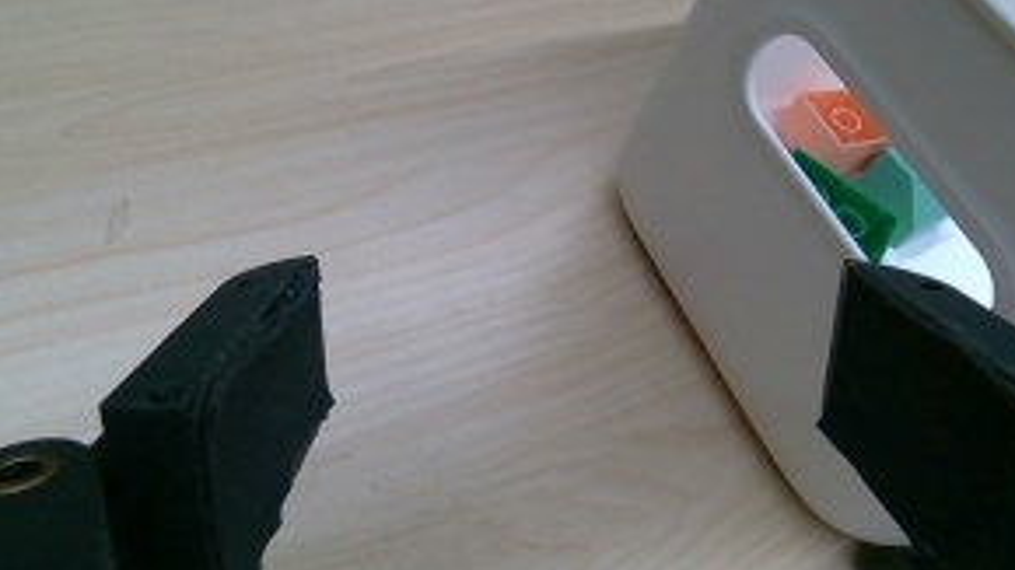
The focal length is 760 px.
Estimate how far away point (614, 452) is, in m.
0.24
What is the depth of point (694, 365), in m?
0.26
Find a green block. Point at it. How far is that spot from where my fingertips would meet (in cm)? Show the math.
Where the fingertips would meet: at (579, 323), depth ≈ 11.4 cm
Green block: at (887, 180), depth ≈ 29.8 cm
Ahead = object depth - fingertip depth = 29.8 - 11.4 = 18.4 cm
Right of the fingertips ≈ 13.7 cm
Down from the fingertips ≈ -4.4 cm
Total distance = √(ahead² + right² + down²) = √(18.4² + 13.7² + (-4.4)²) = 23.4 cm
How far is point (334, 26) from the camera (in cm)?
30.2
